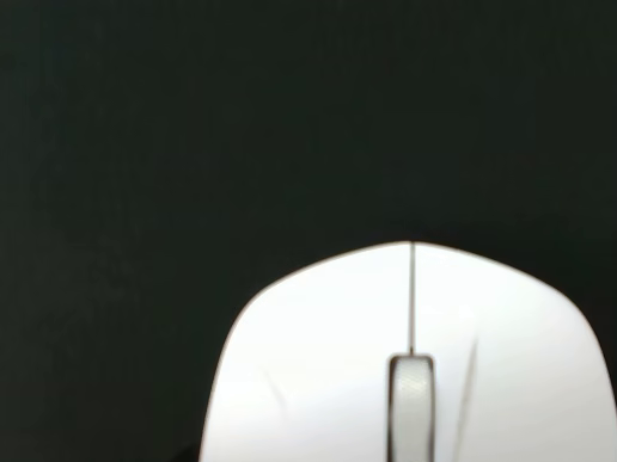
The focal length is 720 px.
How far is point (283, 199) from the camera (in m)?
0.125
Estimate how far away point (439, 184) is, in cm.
12.5
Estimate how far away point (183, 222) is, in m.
0.126
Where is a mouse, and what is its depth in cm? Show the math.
Position in the image: (410, 418)
Edges: (208, 407), (615, 407)
Size in the image = 615 - 208 = 407 px
Real size ~ 5.8 cm
Distance = focal length * real size / size in the image = 720 * 5.8 / 407 = 10.3 cm
